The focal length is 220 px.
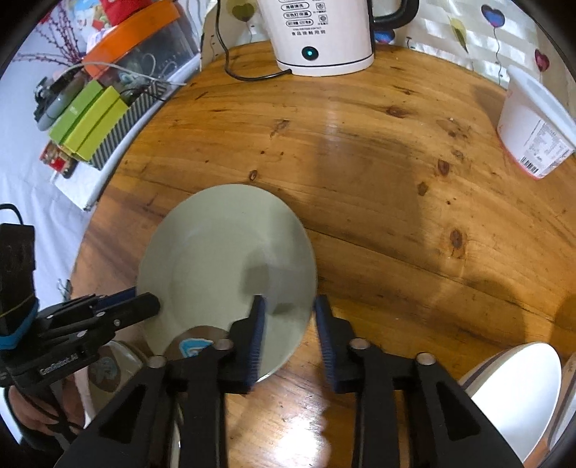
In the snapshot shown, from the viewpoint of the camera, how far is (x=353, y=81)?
0.207m

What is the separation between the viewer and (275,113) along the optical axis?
211 mm

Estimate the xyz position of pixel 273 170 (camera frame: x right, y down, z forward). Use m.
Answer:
(-0.013, -0.064, 0.184)

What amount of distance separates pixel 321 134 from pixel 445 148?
0.121 m

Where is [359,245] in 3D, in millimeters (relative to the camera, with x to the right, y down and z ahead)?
(50, 1, 147)

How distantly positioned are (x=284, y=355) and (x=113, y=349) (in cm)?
16.7

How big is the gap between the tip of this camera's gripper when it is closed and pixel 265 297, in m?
0.018

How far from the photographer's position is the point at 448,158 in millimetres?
150

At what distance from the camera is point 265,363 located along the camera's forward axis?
11.7 cm

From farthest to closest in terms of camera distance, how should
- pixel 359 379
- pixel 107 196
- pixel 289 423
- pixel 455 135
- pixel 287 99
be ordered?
1. pixel 107 196
2. pixel 287 99
3. pixel 455 135
4. pixel 289 423
5. pixel 359 379

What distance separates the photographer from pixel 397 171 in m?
0.157

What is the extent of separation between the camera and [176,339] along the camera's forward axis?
141 millimetres

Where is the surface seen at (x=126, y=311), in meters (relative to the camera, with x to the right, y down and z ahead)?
(-0.115, 0.048, 0.122)

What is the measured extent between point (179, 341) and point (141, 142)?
314 millimetres

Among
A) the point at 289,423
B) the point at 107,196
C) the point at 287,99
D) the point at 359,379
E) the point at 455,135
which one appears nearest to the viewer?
the point at 359,379

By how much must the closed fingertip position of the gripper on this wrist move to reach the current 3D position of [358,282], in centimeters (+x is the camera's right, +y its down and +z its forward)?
(4.6, -1.2, 1.0)

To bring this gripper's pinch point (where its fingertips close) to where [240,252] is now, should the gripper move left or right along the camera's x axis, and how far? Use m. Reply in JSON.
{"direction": "left", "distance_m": 0.035}

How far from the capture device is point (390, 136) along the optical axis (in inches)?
6.68

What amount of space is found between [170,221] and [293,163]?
118 millimetres

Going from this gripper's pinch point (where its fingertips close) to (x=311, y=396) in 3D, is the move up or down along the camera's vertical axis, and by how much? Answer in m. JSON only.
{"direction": "down", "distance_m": 0.065}

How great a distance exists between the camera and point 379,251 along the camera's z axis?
0.142 meters

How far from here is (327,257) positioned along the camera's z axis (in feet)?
0.490

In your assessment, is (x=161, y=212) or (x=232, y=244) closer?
(x=232, y=244)

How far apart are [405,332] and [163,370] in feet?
0.443

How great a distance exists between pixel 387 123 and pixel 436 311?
0.172 metres

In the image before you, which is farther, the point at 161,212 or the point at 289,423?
the point at 161,212
